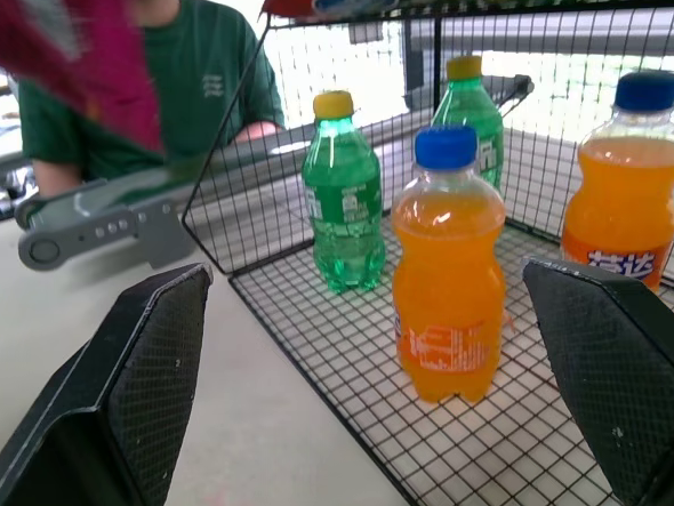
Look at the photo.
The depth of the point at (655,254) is 0.299 meters.
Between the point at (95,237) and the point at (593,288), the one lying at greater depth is the point at (95,237).
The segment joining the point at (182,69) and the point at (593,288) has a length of 0.947 meters.
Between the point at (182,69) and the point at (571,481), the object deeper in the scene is the point at (182,69).
